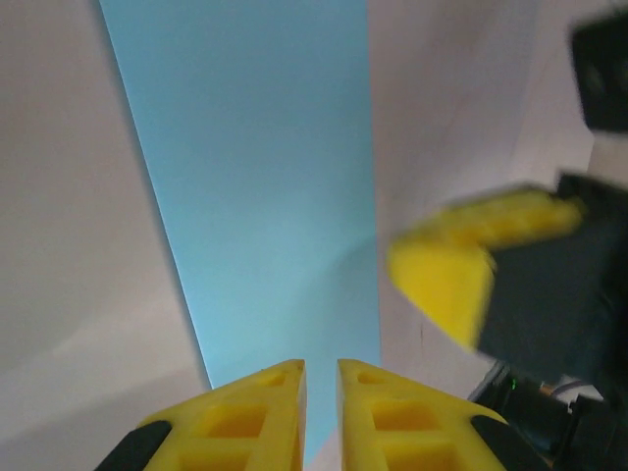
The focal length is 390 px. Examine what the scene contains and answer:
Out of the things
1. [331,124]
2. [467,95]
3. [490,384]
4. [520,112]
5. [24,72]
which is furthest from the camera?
[490,384]

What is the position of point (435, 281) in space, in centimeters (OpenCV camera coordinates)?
(4.1, 1.6, 13.1)

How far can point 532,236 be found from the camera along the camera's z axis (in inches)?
4.65

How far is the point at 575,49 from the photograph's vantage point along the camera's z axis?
137 millimetres

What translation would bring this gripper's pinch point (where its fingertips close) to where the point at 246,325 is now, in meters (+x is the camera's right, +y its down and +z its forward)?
(-0.026, -0.002, 0.046)

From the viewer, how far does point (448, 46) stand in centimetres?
19.4

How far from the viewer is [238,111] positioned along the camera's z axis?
11.7cm

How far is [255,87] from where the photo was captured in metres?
0.119

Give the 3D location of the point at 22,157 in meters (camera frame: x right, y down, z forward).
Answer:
(-0.062, -0.017, 0.082)

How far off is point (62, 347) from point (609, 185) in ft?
0.623

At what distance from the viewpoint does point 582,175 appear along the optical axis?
0.163m

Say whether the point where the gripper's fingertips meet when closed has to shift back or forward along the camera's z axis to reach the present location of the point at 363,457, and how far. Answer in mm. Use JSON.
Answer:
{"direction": "back", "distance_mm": 39}

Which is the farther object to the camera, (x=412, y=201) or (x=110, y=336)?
(x=412, y=201)

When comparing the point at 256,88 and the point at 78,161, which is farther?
the point at 256,88

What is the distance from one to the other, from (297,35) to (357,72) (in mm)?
33

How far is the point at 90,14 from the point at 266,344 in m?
0.116

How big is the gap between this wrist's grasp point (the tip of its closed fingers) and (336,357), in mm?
96

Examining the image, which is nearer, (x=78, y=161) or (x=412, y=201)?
(x=78, y=161)

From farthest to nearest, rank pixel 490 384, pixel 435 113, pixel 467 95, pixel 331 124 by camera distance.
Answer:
pixel 490 384 → pixel 467 95 → pixel 435 113 → pixel 331 124

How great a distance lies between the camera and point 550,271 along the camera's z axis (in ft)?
0.380

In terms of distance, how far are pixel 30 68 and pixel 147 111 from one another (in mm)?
25

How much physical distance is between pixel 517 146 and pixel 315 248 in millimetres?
228

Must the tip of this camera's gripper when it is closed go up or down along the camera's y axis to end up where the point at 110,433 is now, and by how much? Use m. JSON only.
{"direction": "down", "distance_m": 0.023}

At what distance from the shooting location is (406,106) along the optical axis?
0.179 m

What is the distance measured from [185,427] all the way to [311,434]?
0.466ft

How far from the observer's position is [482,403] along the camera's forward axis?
405mm

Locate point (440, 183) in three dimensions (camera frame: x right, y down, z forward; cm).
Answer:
(7.2, -3.0, 22.1)
